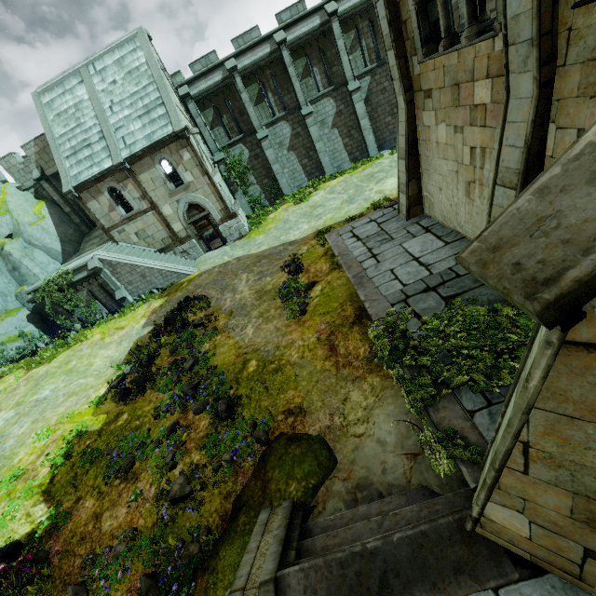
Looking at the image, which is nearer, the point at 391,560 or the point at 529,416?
the point at 529,416

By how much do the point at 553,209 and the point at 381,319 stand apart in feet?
20.0

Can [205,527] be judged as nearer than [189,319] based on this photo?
Yes

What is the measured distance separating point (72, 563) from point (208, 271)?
14.7 m

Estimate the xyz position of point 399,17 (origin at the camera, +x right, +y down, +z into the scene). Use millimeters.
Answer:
(2684, -7390, 7844)

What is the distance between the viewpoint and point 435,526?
3.88m

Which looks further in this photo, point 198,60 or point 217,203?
point 198,60

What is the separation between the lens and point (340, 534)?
4.73 meters

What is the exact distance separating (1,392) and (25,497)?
9.68 m

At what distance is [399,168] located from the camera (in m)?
10.3

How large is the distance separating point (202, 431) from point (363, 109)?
23.7m

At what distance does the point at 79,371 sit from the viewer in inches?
577

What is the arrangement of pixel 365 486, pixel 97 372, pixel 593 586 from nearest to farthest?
pixel 593 586 → pixel 365 486 → pixel 97 372

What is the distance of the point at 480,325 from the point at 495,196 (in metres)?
2.68

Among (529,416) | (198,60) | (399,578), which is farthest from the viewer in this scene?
(198,60)

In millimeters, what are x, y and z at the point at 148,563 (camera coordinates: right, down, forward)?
(-3037, 5402, 6055)

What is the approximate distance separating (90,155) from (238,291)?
13.9 metres

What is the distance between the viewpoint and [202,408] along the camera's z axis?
9.00 metres

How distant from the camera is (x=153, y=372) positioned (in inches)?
459

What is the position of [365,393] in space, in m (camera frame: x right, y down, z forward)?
(1.60, 2.26, 7.06)

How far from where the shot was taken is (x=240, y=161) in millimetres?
23250

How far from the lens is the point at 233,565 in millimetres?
5266

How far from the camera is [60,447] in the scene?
31.8 feet
